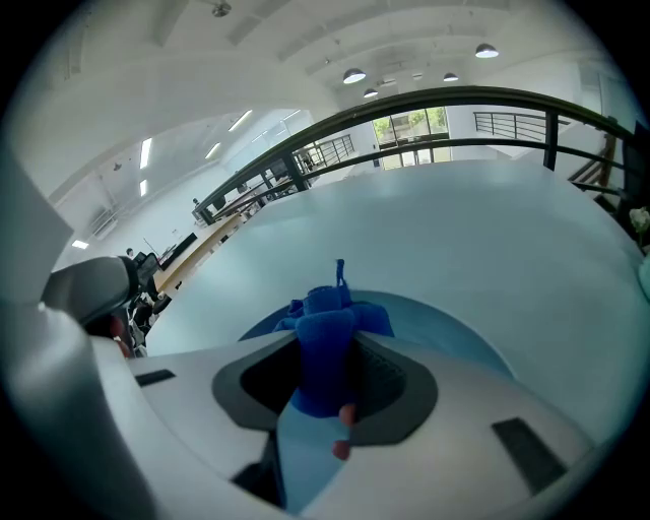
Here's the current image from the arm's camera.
i need the depth for pixel [450, 317]
Answer in millimeters. Answer: 84 mm
What distance separates pixel [397, 244] from the camera (millimeters)? Answer: 207 mm
Which is farther from the spot the photo was taken from, pixel [389, 208] or pixel [386, 134]? Answer: Pixel [386, 134]
